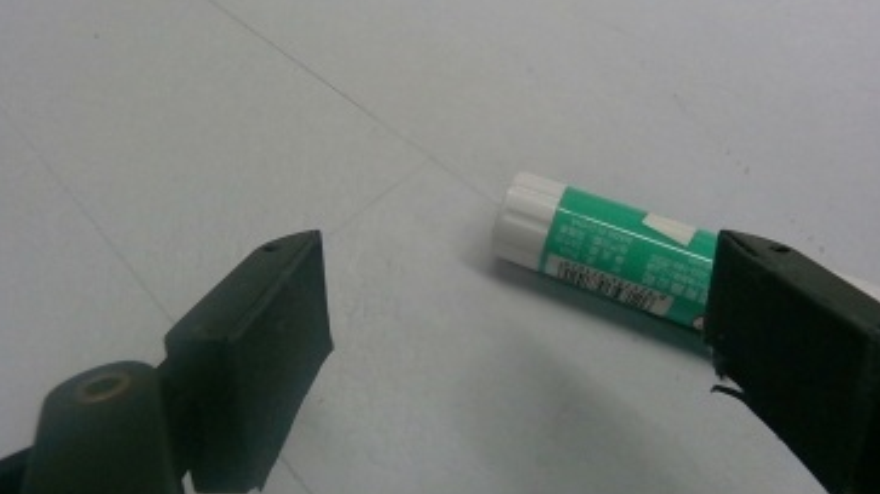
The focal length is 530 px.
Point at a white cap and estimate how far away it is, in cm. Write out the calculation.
Position in the image: (532, 194)
Edge pixels: (510, 261), (541, 177)
Apparent size = √((541 - 510)² + (261 - 177)²) = 90 px
Real size ≈ 2.5 cm
Distance = focal length · real size / apparent size = 530 · 2.5 / 90 = 14.7 cm
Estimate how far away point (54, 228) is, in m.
0.16
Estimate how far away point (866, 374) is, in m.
0.06
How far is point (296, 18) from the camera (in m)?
0.23
